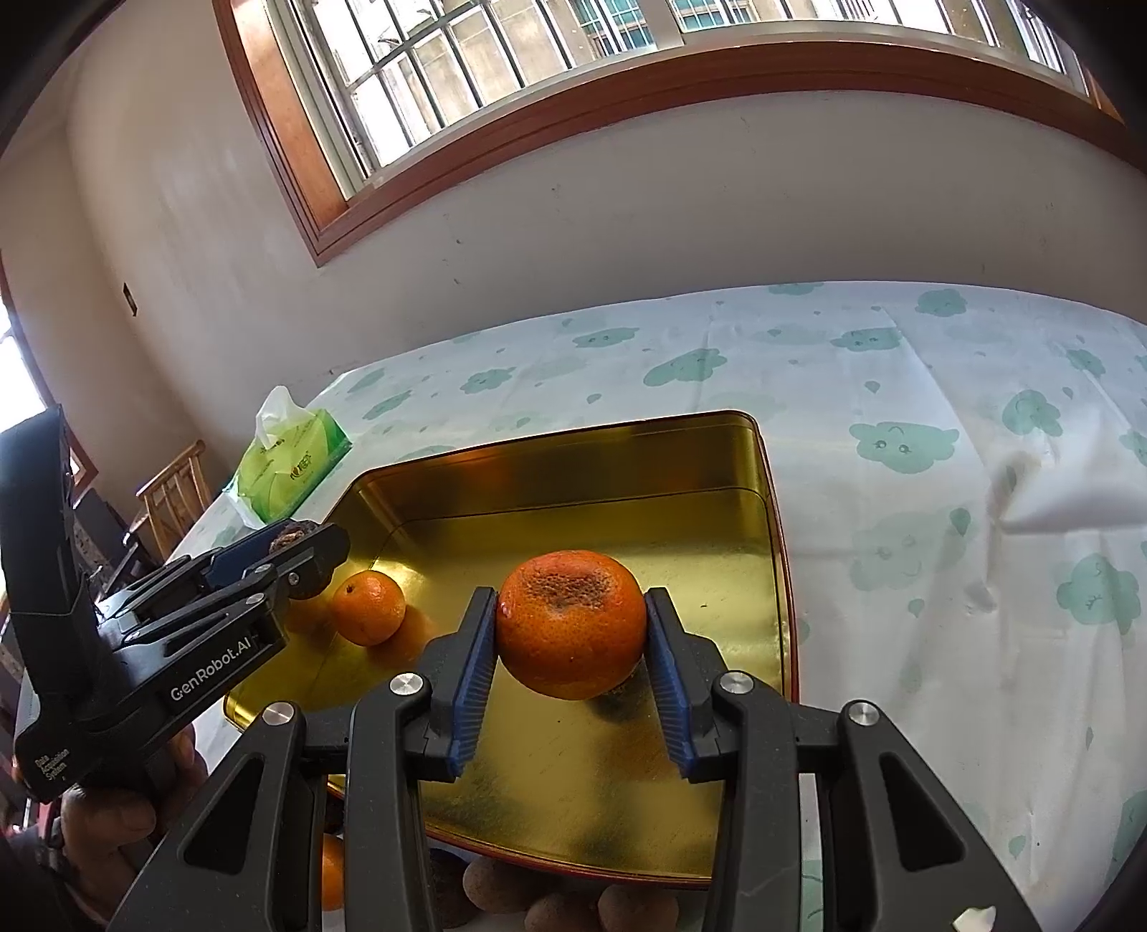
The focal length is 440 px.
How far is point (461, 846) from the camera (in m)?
0.086
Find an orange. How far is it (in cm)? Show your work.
Pixel: (571, 609)
Edges: (496, 625), (645, 625)
Size in pixels = 645 - 496 = 149 px
Actual size ≈ 3.7 cm
Distance from the camera = focal length * actual size / size in pixels = 440 * 3.7 / 149 = 10.9 cm
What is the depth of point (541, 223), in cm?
55.1
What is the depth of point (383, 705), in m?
0.069
